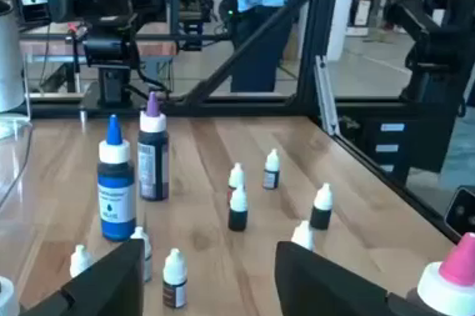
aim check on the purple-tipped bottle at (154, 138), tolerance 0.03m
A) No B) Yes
A
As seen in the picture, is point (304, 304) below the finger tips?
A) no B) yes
B
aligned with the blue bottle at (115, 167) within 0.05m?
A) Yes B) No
B
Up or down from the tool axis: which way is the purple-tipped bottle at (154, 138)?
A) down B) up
A
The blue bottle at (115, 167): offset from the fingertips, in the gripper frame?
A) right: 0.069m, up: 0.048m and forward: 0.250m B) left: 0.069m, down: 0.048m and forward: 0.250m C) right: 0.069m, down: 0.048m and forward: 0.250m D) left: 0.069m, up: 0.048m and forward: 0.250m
B
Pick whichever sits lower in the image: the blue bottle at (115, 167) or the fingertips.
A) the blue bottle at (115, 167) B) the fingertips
B
